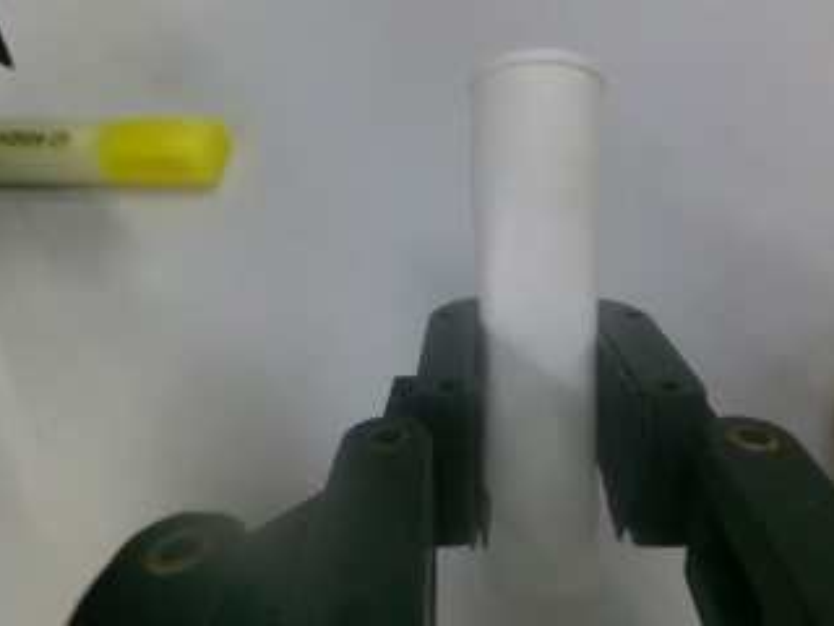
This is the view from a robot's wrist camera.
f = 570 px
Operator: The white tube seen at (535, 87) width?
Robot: Somewhere near 0.6 in.
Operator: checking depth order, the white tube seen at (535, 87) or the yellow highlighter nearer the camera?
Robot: The white tube, it seems.
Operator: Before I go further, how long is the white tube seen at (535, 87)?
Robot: Probably 3.2 in.
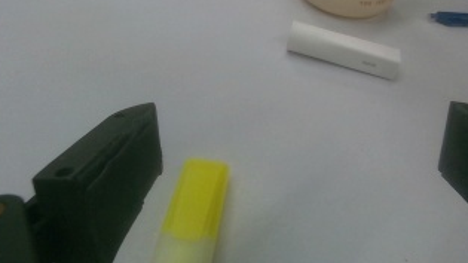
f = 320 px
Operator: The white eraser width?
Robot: Somewhere near 0.9 in.
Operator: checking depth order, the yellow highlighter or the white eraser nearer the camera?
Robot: The yellow highlighter, it seems.
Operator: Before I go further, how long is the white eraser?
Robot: Probably 3.4 in.
